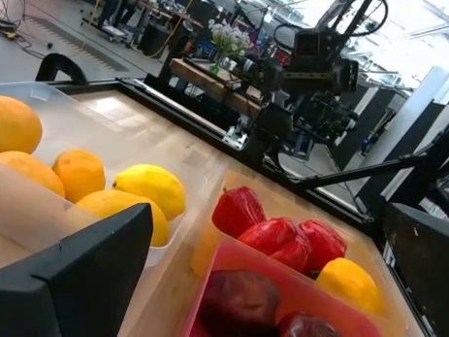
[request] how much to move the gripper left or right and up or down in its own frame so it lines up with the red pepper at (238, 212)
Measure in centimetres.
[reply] left by 1.9 centimetres, then down by 15.0 centimetres
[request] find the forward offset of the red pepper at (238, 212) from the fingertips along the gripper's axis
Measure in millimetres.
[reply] approx. 281 millimetres
